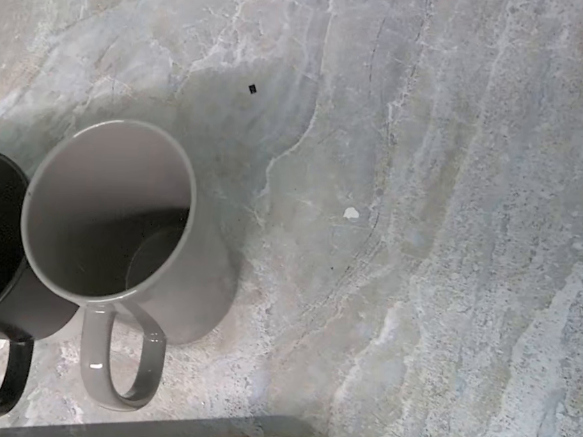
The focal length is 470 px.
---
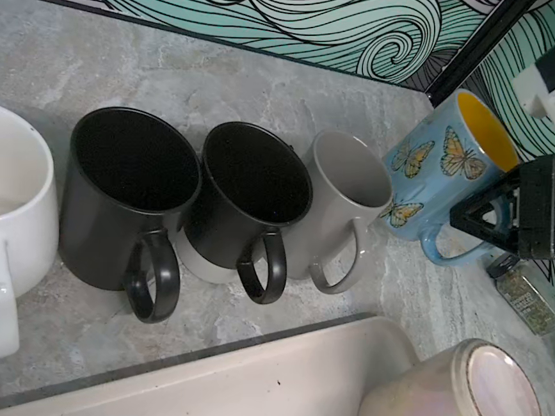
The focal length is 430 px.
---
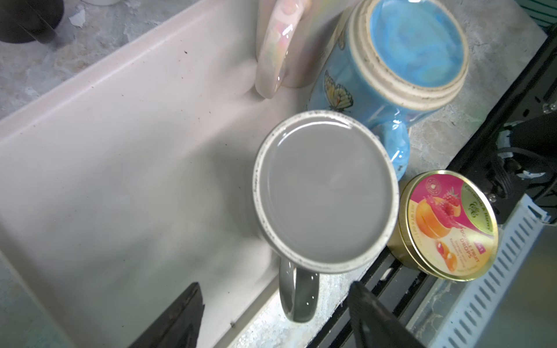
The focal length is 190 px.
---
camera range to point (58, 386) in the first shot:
27.0 centimetres
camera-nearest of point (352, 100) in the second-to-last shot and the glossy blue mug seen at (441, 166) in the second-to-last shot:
the glossy blue mug seen at (441, 166) in the second-to-last shot
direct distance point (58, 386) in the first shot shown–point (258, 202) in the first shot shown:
17.1 centimetres
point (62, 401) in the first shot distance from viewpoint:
26.6 centimetres
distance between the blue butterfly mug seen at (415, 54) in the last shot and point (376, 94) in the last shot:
3.6 centimetres
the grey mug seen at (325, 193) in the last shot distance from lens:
9.6 centimetres
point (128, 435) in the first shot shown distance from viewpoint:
25.8 centimetres
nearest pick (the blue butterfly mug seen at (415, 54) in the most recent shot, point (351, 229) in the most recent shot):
point (351, 229) in the most recent shot
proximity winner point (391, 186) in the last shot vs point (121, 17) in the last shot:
point (391, 186) in the last shot
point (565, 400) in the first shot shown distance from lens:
26.3 centimetres
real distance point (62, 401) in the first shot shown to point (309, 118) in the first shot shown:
23.6 centimetres
